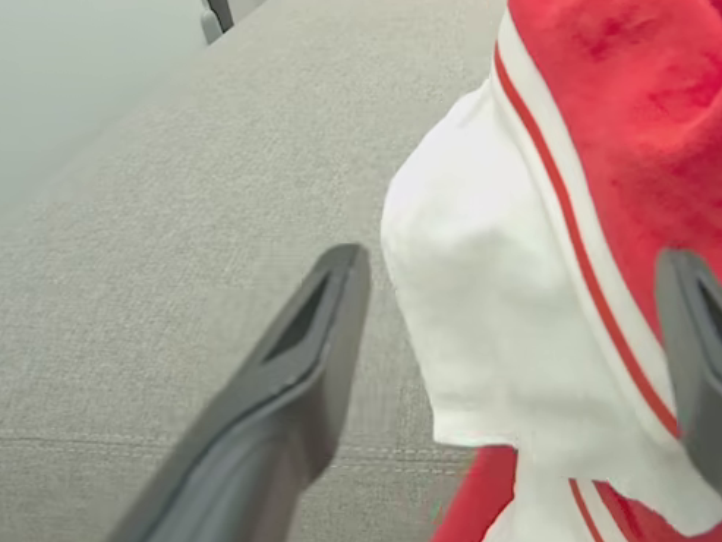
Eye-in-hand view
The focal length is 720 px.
- What's the camera's distance to the spot at pixel <47, 498>?
(1) 901 millimeters
(2) 4334 millimeters
(3) 1976 millimeters
(4) 411 millimeters
- 4
- Please compute the straight-line distance between the spot at pixel <377, 35> and the spot at pixel <100, 331>.
(1) 390 millimeters
(2) 193 millimeters
- 1
- Which one is more in the foreground, the spot at pixel <608, 236> or the spot at pixel <377, 35>?
(1) the spot at pixel <608, 236>
(2) the spot at pixel <377, 35>
- 1
- How much extra depth does the spot at pixel <100, 331> have over the spot at pixel <239, 416>?
(1) 192 millimeters
(2) 104 millimeters
(3) 357 millimeters
(4) 56 millimeters
- 3
- Which sits further from the lens, the spot at pixel <479, 44> or the spot at pixel <0, 533>?
(1) the spot at pixel <479, 44>
(2) the spot at pixel <0, 533>
- 1
- need distance the spot at pixel <479, 44> to the spot at pixel <239, 416>
(1) 603 millimeters
(2) 210 millimeters
(3) 356 millimeters
- 1
